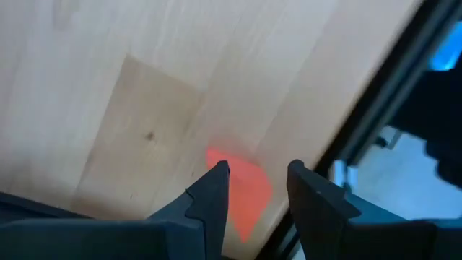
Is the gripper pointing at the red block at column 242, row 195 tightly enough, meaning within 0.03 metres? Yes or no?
no
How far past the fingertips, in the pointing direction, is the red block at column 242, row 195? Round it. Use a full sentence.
Looking down the gripper's axis, the fingertips are behind the red block at column 242, row 195 by 0.05 metres.
